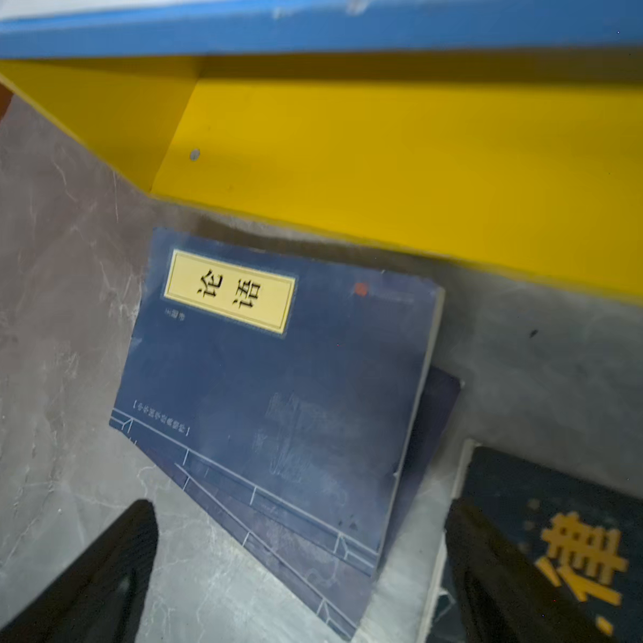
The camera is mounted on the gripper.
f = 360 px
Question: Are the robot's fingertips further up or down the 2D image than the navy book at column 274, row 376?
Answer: down

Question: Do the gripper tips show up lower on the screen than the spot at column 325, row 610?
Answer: no

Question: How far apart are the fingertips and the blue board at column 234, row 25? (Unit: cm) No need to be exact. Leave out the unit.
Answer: 13

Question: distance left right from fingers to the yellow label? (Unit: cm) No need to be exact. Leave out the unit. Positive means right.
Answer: -3

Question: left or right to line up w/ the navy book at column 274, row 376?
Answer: left

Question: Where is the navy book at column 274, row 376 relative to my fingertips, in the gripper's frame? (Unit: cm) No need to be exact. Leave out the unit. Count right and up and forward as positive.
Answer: -1, -3, 10

